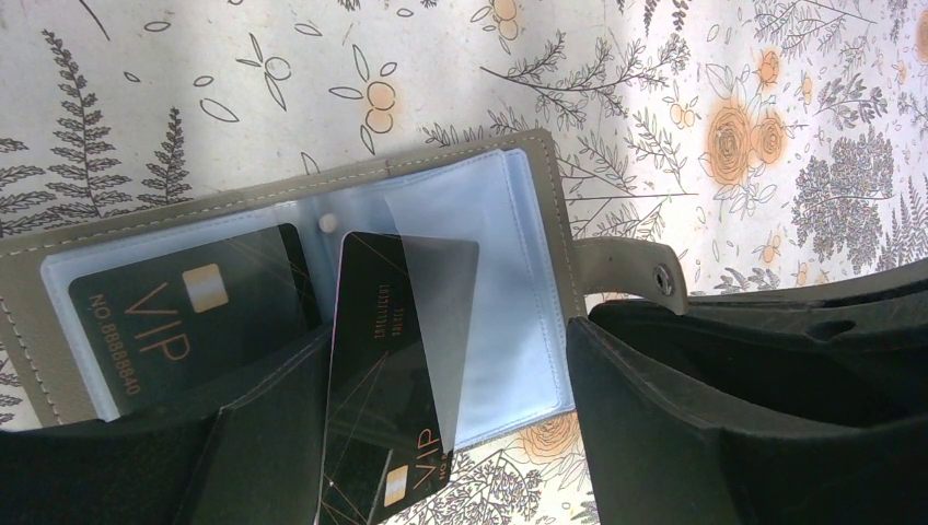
### To center the gripper on the grey card holder at 336,201, go left or right? Return JSON.
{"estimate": "left"}

### Report fingertip-to-strap at 626,265 range. (in cm) A rough figure will do. Return JSON.
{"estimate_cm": 6}

### How far is the grey card holder at 336,201 from me, looking through this camera? (in cm) A rough figure will do. Return JSON.
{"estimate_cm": 14}

### Tell me the sideways offset of the dark VIP card at 188,312 relative to the end effector. (in cm) A rough figure will do. Return JSON. Use signs: + is right.
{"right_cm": -7}

